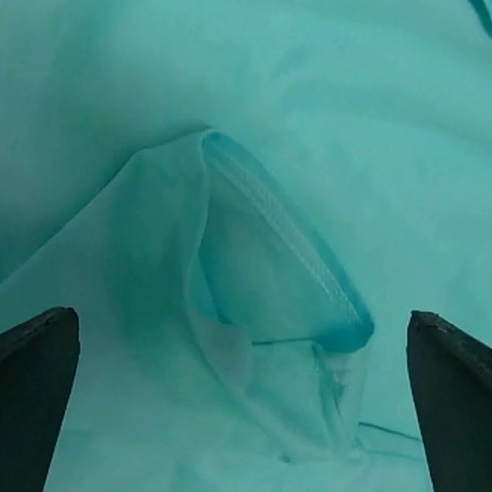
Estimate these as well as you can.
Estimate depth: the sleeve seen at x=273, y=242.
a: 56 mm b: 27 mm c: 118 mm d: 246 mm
d
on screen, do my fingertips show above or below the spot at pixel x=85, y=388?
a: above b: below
a
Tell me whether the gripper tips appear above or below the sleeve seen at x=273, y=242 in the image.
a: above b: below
b
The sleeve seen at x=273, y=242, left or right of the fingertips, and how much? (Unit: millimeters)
right 10 mm
